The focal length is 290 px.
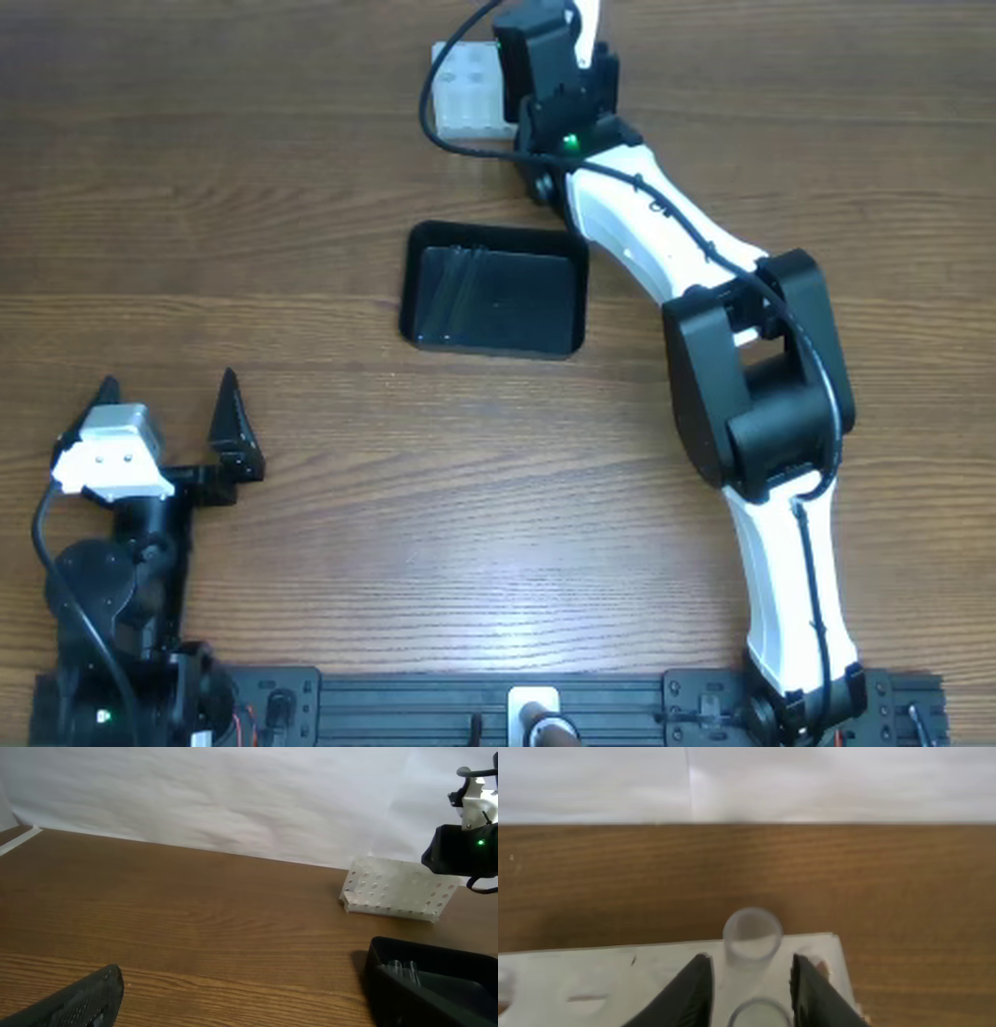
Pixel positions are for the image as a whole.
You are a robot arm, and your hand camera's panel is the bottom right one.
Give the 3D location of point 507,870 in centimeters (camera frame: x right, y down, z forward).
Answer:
(-19.4, -1.3, 23.4)

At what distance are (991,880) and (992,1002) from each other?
4.67 inches

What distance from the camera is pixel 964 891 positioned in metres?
0.26

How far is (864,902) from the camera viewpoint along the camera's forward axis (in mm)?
243

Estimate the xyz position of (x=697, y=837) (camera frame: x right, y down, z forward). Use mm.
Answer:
(-46, -46, 264)

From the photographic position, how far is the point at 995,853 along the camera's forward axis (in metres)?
0.28

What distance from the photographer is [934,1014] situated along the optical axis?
202mm

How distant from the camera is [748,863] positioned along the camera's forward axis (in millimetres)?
254

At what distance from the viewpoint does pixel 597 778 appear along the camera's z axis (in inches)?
8.80

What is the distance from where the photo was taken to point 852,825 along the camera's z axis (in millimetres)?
287

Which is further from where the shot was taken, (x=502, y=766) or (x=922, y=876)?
(x=922, y=876)

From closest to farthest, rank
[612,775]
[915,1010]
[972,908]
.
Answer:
1. [915,1010]
2. [612,775]
3. [972,908]

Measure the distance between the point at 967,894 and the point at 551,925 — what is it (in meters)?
0.35

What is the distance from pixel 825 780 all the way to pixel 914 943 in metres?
0.15

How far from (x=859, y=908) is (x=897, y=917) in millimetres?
32

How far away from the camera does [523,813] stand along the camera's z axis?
0.25 meters

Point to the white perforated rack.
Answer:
(575, 977)
